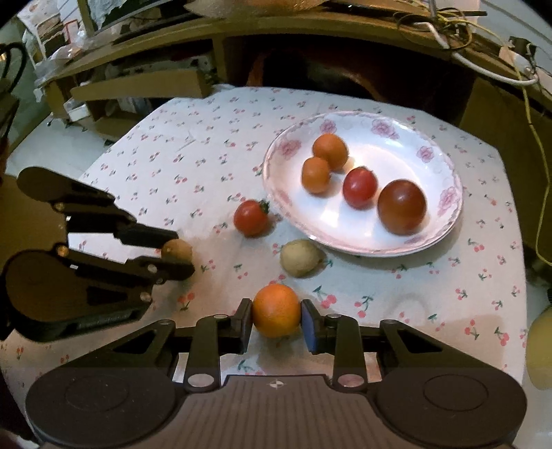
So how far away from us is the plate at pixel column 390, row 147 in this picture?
24.4 centimetres
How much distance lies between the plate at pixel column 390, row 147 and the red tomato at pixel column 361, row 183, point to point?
8.9 centimetres
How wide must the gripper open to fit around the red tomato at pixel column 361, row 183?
2.8 centimetres
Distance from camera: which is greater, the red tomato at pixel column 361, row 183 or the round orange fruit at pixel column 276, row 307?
the red tomato
